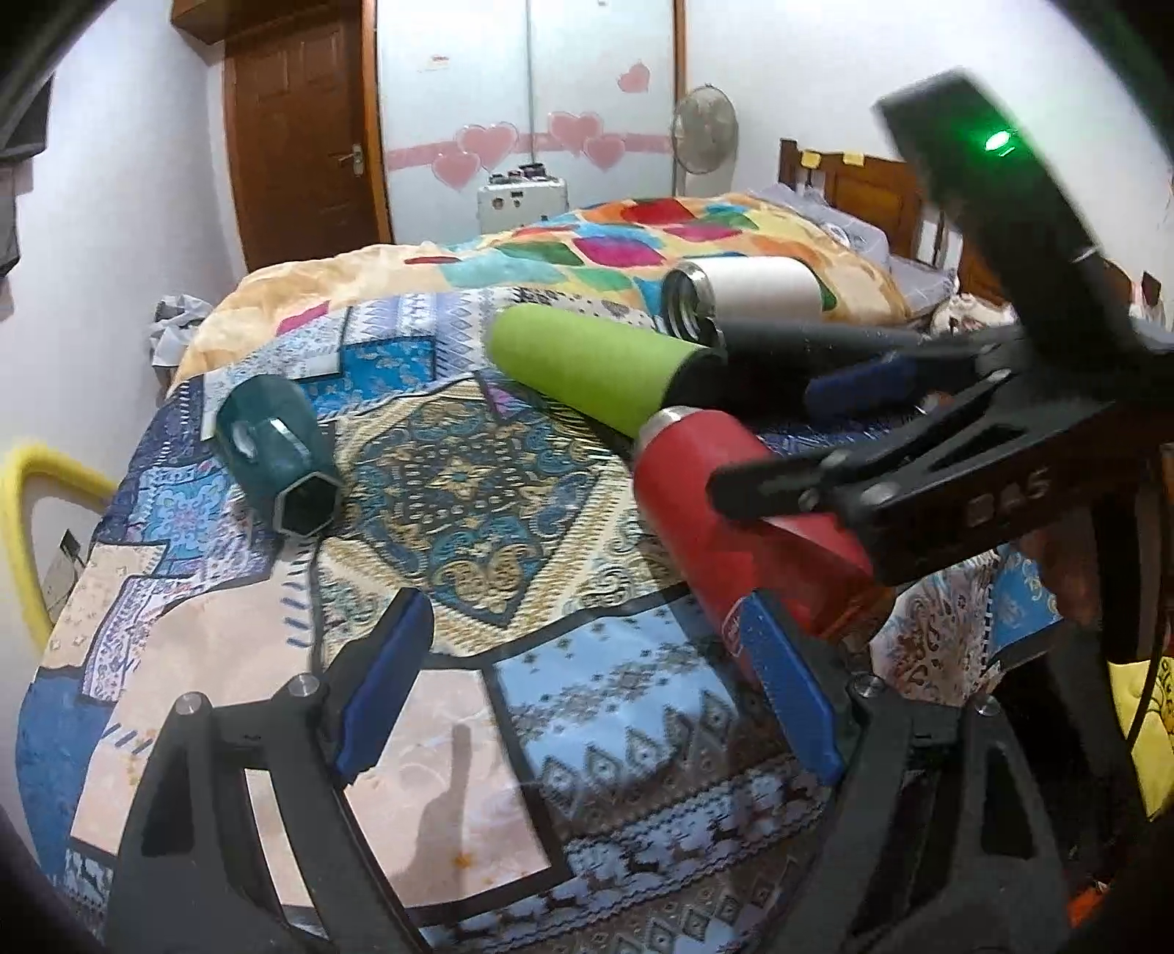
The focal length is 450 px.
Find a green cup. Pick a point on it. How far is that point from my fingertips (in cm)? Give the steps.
Where the fingertips would meet: pixel (588, 590), depth ≈ 13.1 cm
Green cup: pixel (595, 368), depth ≈ 25.2 cm
Ahead = object depth − fingertip depth = 25.2 − 13.1 = 12.1 cm
Right of the fingertips ≈ 0.4 cm
Down from the fingertips ≈ -9.4 cm
Straight-line distance = √(ahead² + right² + down²) = √(12.1² + 0.4² + (-9.4)²) = 15.3 cm
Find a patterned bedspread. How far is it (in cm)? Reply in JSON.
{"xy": [456, 500], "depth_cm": 23.8}
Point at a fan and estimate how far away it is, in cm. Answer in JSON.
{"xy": [705, 125], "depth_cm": 142.1}
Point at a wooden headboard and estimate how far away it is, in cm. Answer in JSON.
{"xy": [874, 191], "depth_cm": 106.1}
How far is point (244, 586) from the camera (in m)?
0.179
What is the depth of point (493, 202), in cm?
153.7
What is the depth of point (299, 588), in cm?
17.8
